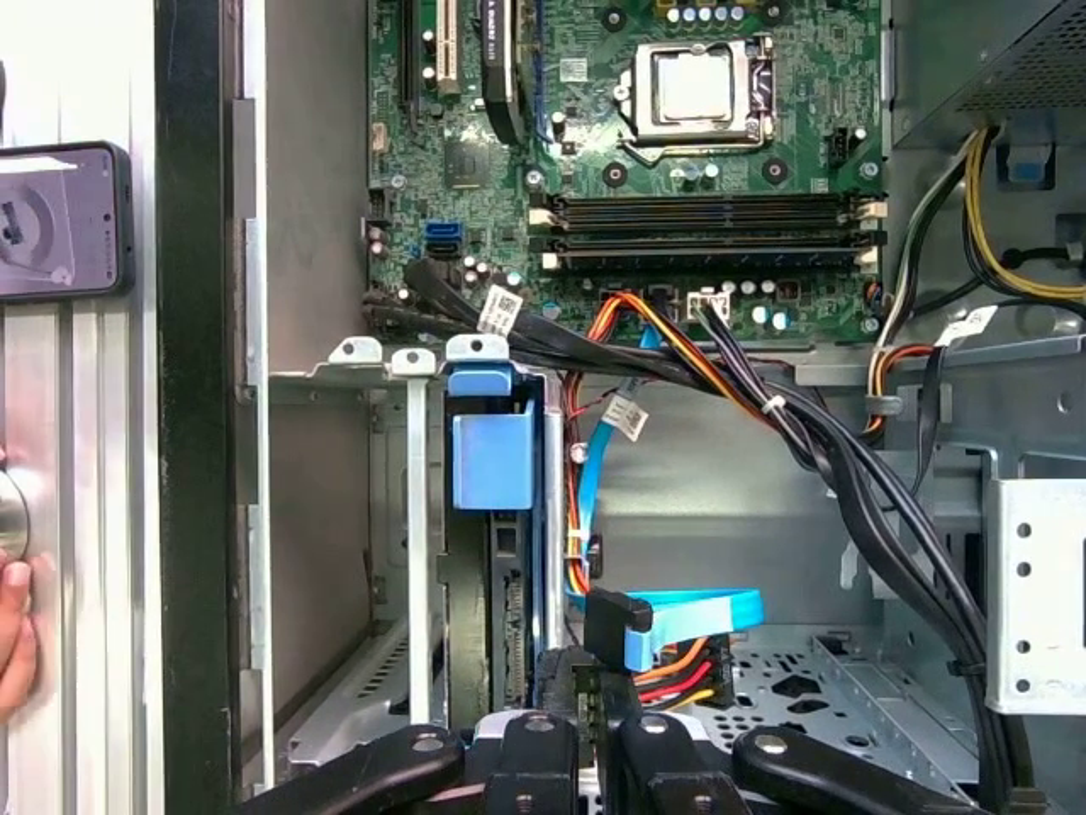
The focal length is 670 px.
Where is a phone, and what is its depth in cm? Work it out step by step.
Location: (65, 194)
Opposite edges: (62, 145), (68, 298)
Span in pixels = √((68 − 62)² + (298 − 145)²) = 153 px
Physical span ≈ 7.9 cm
Depth = focal length × physical span ÷ span in pixels = 670 × 7.9 ÷ 153 = 34.6 cm
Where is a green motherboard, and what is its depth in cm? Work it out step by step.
Location: (801, 157)
Opposite edges: (370, 172), (881, 172)
Span in pixels = 881 − 370 = 511 px
Physical span ≈ 24.2 cm
Depth = focal length × physical span ÷ span in pixels = 670 × 24.2 ÷ 511 = 31.7 cm
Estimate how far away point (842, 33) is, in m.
0.31
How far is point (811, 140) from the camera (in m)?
0.31
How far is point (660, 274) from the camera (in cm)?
31.3
